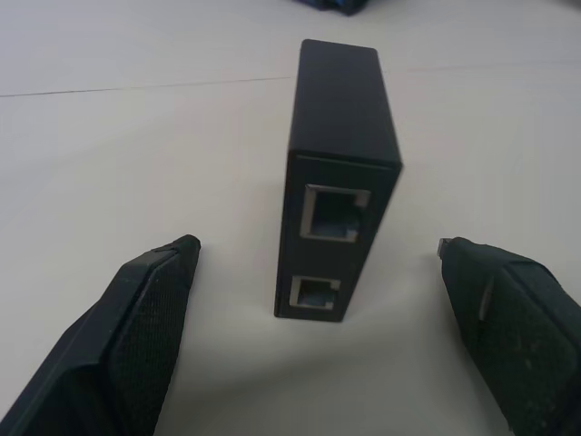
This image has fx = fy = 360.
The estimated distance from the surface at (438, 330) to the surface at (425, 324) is 0.004 metres.
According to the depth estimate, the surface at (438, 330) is 0.093 metres from the camera.
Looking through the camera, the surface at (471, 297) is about 0.079 metres away.
